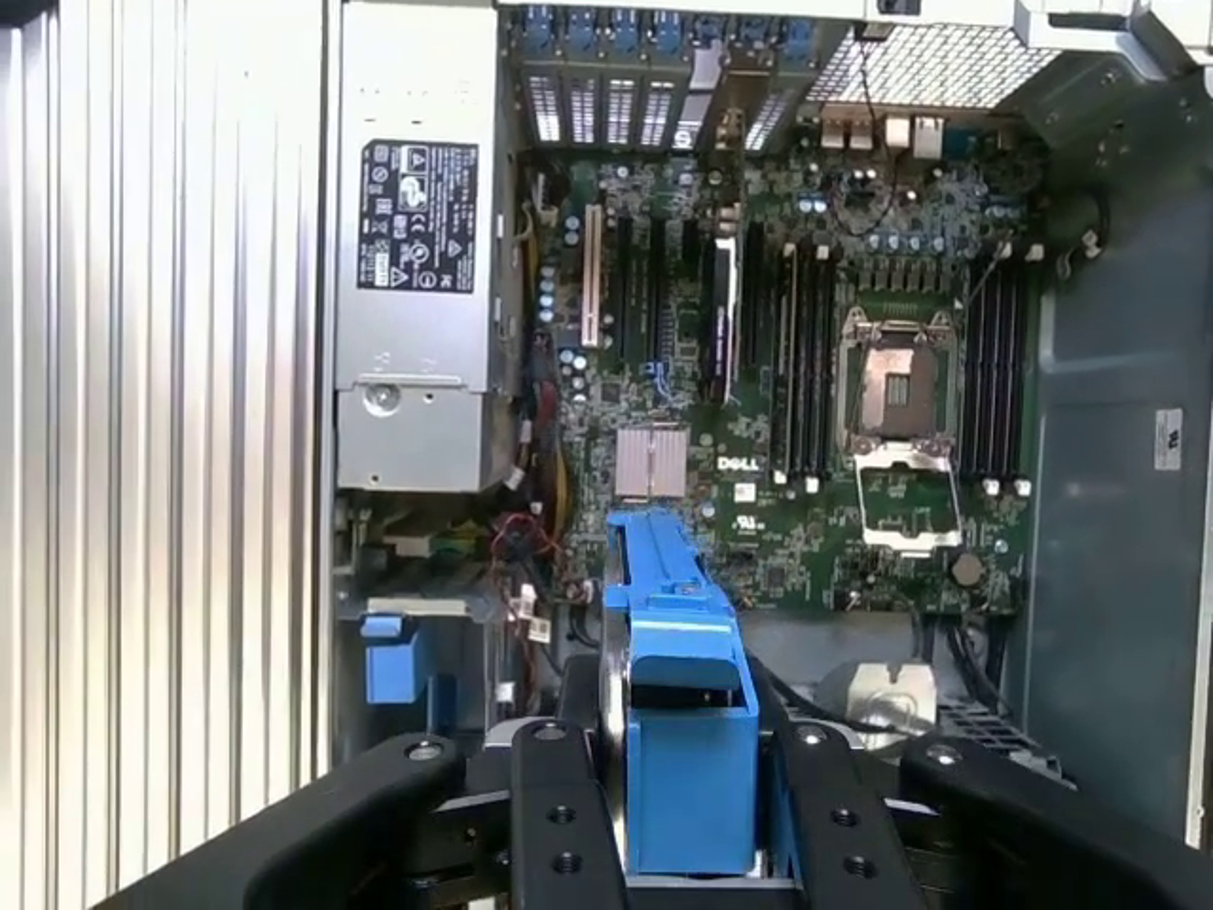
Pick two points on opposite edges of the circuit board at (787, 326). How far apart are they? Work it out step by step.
Real size ~ 28.6 cm
Opposite edges: (783, 607), (790, 158)
Size in pixels = sqrt((790 - 783)**2 + (607 - 158)**2) = 449 px
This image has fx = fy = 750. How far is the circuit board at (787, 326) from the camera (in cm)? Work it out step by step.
Depth = focal length * real size / size in pixels = 750 * 28.6 / 449 = 47.8 cm
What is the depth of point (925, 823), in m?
0.11
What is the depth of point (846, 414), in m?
0.48
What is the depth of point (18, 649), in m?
0.49
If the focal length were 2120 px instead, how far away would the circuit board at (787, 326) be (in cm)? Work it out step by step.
Depth = focal length * real size / size in pixels = 2120 * 28.6 / 449 = 135.0 cm
